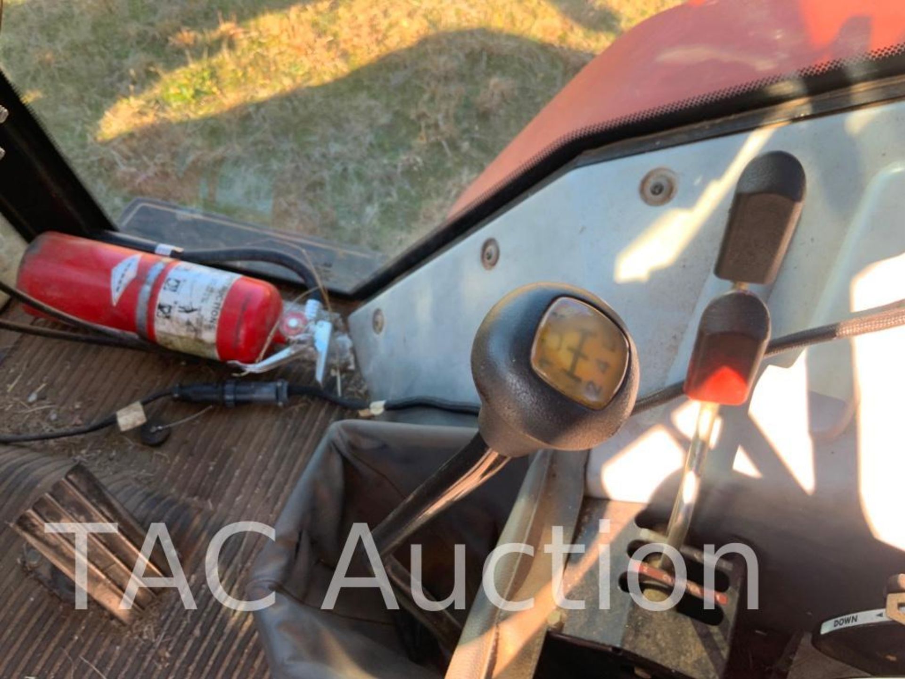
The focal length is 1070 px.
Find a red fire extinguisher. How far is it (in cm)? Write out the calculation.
Position in the image: (153, 297)
Edges: (22, 260), (272, 328)
Apparent span = √((272 - 22)² + (328 - 260)²) = 259 px
True span ≈ 24.7 cm
Distance from the camera = focal length · true span / apparent span = 1070 · 24.7 / 259 = 102.0 cm
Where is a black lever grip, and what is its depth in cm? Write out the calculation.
Position in the image: (762, 218)
Edges: (739, 282), (785, 152)
Apparent span = √((785 - 739)² + (282 - 152)²) = 138 px
True span ≈ 8.3 cm
Distance from the camera = focal length · true span / apparent span = 1070 · 8.3 / 138 = 64.4 cm
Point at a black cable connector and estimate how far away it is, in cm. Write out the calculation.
Position in the image: (234, 393)
Edges: (173, 393), (289, 393)
Apparent span = 289 - 173 = 116 px
True span ≈ 11.2 cm
Distance from the camera = focal length · true span / apparent span = 1070 · 11.2 / 116 = 103.3 cm
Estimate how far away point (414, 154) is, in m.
1.47
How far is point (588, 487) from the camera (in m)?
0.76
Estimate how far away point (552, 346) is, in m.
0.57
